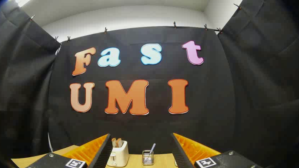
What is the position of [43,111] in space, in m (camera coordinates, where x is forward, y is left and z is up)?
(0.817, 1.115, -0.326)

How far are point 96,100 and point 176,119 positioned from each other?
0.664 metres

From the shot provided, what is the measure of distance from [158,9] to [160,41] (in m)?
1.468

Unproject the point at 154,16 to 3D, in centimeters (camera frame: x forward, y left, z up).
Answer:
(175.5, -11.5, 137.4)

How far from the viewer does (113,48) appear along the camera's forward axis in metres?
1.083

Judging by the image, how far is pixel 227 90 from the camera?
84.8 cm

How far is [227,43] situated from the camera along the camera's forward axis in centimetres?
99.6

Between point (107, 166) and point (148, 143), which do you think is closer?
point (107, 166)

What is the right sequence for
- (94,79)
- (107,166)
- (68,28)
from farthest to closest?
1. (68,28)
2. (94,79)
3. (107,166)

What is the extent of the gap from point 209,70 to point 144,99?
62.2cm

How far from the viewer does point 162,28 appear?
1.161m

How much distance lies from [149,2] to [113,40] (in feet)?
5.352

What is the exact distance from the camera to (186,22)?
1.718 m

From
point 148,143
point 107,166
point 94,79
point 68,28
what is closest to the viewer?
point 107,166

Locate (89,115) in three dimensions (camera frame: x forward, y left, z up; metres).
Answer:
(0.865, 0.503, -0.308)

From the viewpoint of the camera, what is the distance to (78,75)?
1011 mm

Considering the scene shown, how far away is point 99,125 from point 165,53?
0.907 meters

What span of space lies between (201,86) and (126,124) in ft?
2.228

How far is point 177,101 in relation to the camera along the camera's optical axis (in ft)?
2.804

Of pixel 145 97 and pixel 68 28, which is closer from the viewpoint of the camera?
pixel 145 97

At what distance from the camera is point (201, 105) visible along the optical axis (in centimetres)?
83.5

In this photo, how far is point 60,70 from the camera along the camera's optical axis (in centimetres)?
105.4

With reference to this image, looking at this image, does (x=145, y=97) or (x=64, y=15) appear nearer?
(x=145, y=97)
